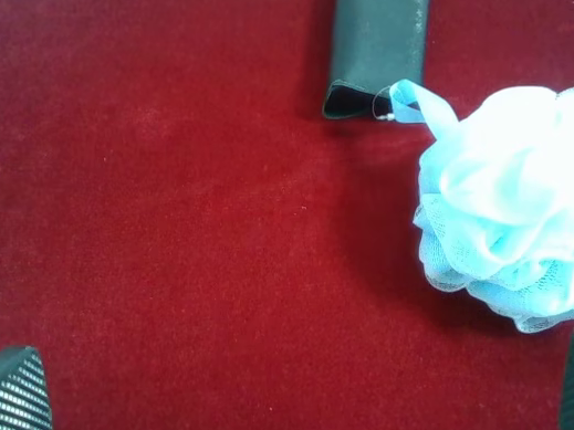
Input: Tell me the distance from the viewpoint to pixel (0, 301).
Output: about 400 mm
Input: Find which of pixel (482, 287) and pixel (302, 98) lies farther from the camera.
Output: pixel (302, 98)
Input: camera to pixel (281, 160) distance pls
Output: about 461 mm
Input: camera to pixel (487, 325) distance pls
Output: about 393 mm
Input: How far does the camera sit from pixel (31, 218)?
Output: about 433 mm
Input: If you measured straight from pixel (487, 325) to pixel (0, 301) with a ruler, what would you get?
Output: about 286 mm
